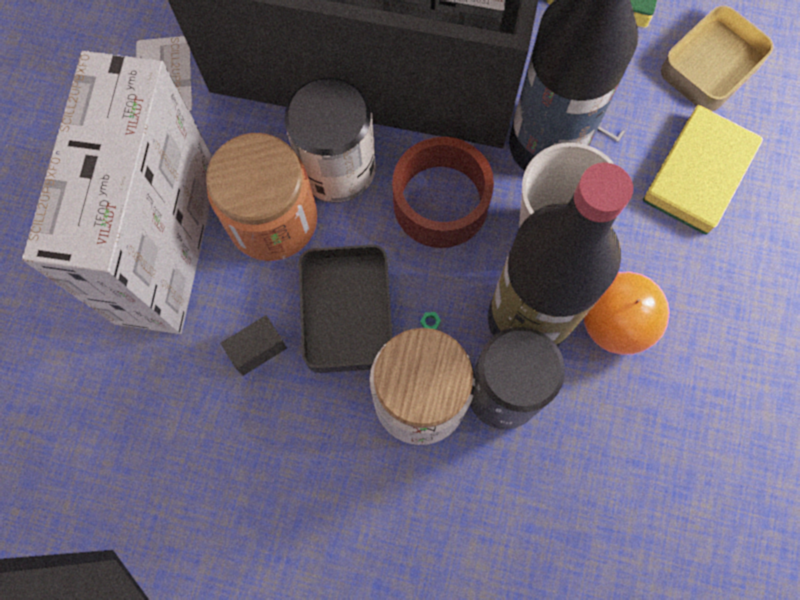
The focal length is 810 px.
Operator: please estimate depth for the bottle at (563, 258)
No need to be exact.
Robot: about 530 millimeters
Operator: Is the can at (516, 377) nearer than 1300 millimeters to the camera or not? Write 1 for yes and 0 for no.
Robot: 1
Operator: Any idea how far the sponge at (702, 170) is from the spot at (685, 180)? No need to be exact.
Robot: about 20 millimeters
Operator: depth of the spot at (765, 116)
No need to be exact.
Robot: about 805 millimeters
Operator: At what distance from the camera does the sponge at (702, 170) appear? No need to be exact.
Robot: about 763 millimeters
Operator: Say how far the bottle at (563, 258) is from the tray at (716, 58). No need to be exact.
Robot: about 420 millimeters
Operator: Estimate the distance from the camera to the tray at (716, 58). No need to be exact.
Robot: about 820 millimeters
